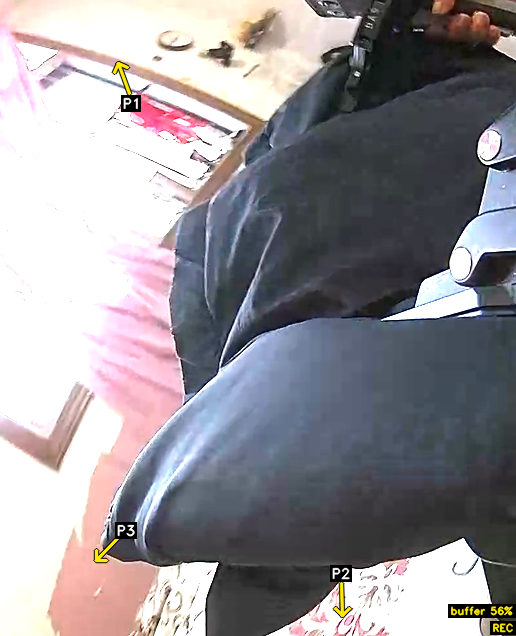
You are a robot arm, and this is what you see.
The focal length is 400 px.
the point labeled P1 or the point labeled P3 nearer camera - The point labeled P3
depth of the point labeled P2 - 26.6 centimetres
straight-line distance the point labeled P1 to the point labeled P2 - 241.3 centimetres
